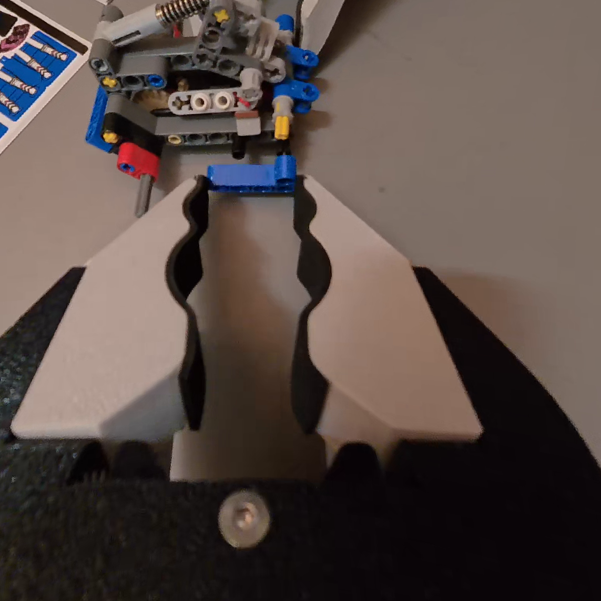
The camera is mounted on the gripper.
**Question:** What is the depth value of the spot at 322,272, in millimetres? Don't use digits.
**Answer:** Ninety-nine millimetres.

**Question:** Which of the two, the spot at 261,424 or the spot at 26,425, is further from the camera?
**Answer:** The spot at 261,424.

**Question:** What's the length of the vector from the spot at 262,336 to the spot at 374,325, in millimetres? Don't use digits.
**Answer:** Seventy-one millimetres.

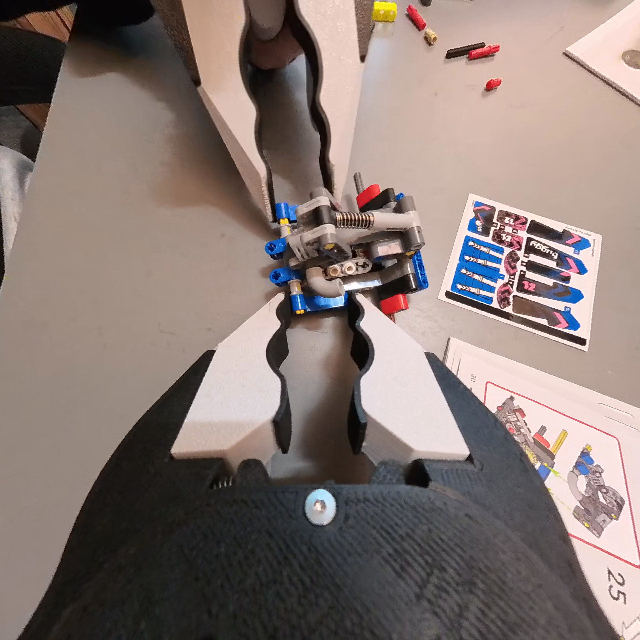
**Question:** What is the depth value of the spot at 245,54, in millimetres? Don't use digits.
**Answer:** One hundred twenty-two millimetres.

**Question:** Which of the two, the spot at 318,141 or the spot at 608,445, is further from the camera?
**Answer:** The spot at 318,141.

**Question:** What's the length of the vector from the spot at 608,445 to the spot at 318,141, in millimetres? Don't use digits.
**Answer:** Two hundred forty millimetres.

